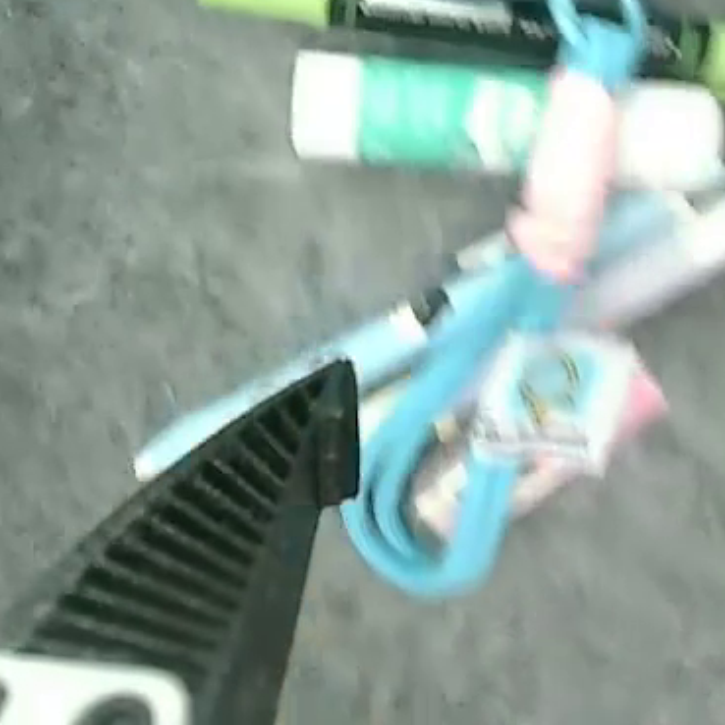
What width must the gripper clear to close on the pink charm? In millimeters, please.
16 millimetres
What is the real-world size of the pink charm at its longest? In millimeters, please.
37 millimetres
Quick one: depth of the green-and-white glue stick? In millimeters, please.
176 millimetres
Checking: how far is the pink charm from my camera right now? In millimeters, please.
169 millimetres
